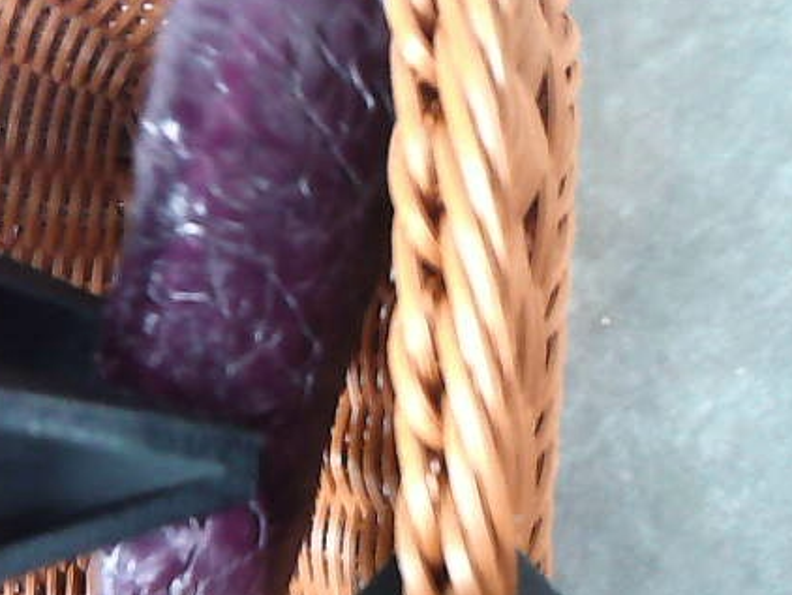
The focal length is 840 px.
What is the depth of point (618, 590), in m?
0.240
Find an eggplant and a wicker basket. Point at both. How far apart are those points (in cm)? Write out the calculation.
Eggplant: pixel (259, 216), depth ≈ 11.9 cm
Wicker basket: pixel (14, 47), depth ≈ 19.5 cm
Offset across the image ≈ 9.2 cm
Depth offset = 19.5 - 11.9 = 7.6 cm
Straight-line distance = √(offset across the image² + depth offset²) = √(9.2² + 7.6²) = 11.9 cm
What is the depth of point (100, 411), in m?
0.112
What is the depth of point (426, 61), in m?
0.092
